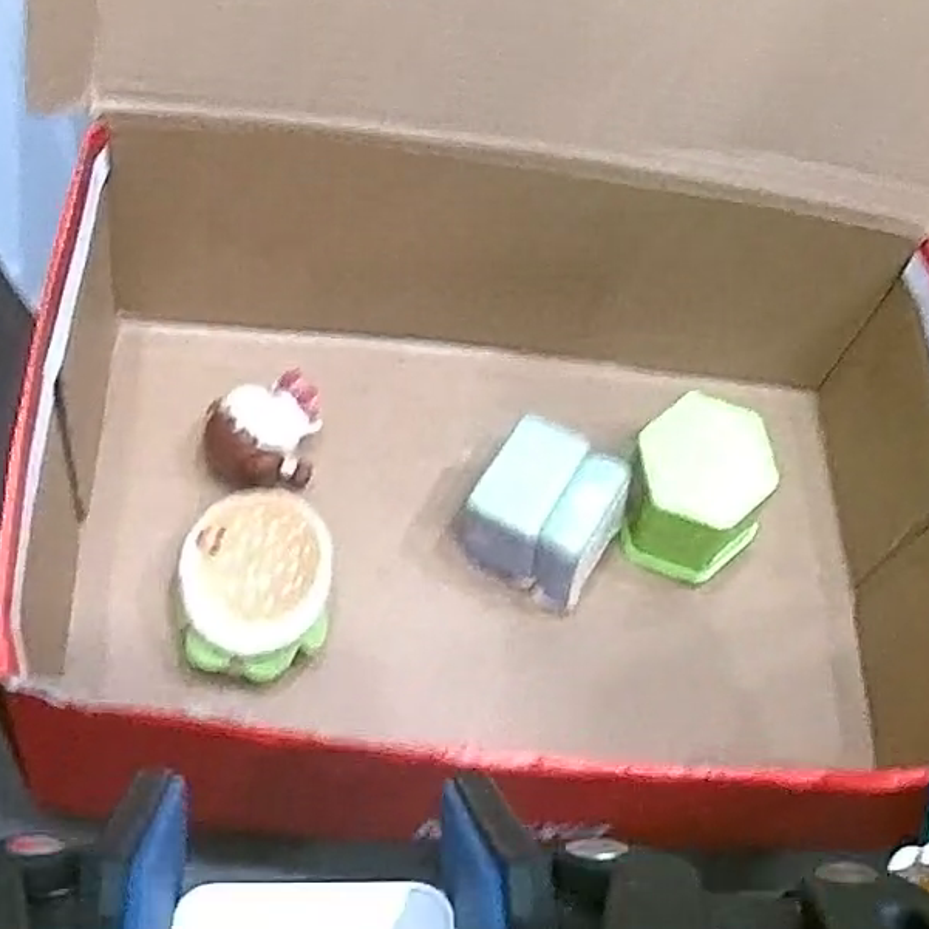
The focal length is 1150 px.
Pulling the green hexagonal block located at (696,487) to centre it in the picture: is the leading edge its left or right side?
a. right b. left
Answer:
b.
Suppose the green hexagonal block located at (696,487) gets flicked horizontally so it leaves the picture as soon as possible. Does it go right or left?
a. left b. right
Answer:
b.
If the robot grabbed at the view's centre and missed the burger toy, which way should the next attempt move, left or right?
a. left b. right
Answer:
a.
